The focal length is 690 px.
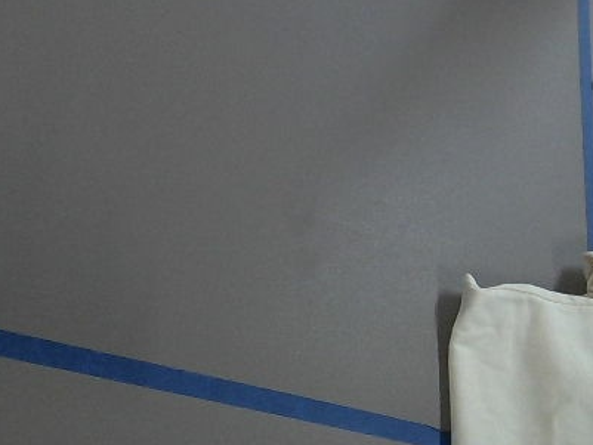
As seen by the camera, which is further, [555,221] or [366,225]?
[555,221]

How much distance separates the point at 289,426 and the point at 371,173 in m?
0.134

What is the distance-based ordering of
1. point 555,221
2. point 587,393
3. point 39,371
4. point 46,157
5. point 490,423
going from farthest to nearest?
point 555,221 > point 587,393 > point 490,423 > point 46,157 > point 39,371

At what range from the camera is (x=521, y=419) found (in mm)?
322

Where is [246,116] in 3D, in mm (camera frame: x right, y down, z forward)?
(-24, -52, 336)

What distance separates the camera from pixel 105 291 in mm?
281

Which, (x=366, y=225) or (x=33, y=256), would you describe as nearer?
(x=33, y=256)

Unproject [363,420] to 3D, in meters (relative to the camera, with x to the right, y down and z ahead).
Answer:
(0.029, 0.087, 0.301)

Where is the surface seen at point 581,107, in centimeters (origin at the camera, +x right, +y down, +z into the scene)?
(17.6, -7.1, 42.8)

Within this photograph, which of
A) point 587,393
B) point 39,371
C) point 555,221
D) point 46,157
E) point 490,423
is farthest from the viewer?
point 555,221

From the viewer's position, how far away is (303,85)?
35.6 cm

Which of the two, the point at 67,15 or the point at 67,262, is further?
the point at 67,15

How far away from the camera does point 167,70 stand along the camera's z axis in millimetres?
330

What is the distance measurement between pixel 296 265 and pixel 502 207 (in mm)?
129

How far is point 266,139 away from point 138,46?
7.5cm

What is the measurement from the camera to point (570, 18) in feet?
1.489

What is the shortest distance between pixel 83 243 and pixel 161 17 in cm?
12.4

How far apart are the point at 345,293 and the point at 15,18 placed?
0.194m

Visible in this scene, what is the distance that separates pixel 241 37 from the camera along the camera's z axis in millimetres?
353

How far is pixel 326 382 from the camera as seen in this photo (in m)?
0.301

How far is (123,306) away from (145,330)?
1.3 centimetres

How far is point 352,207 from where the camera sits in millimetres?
340

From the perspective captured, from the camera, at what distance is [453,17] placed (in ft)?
1.359
